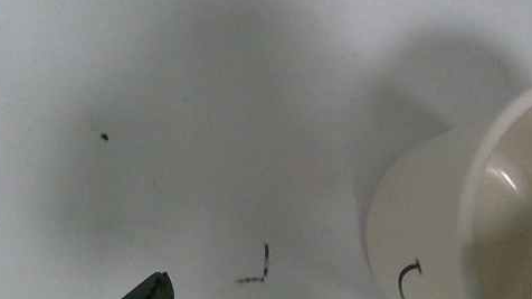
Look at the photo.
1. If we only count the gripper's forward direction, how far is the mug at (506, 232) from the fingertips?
Estimated 89mm.
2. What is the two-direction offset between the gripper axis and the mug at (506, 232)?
Move 85mm to the right and 53mm down.
